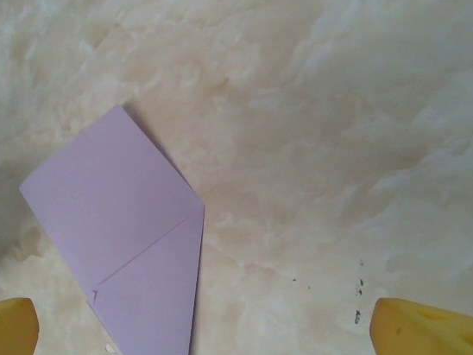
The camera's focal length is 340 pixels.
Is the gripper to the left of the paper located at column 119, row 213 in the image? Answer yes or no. no
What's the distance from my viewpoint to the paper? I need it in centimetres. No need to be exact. 24 cm.
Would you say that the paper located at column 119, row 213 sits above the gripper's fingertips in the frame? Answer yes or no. Yes.
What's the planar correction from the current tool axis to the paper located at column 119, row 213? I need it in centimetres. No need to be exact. Left by 6 cm, then down by 5 cm.
